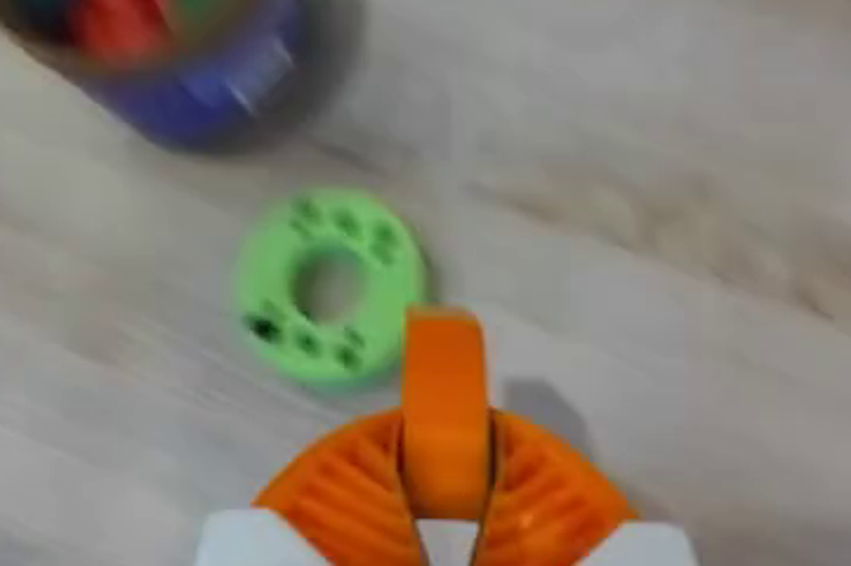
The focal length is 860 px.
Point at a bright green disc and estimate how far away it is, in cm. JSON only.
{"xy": [333, 222], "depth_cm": 39.8}
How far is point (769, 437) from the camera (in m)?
0.38
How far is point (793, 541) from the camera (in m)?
0.37
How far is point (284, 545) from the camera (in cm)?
15.5
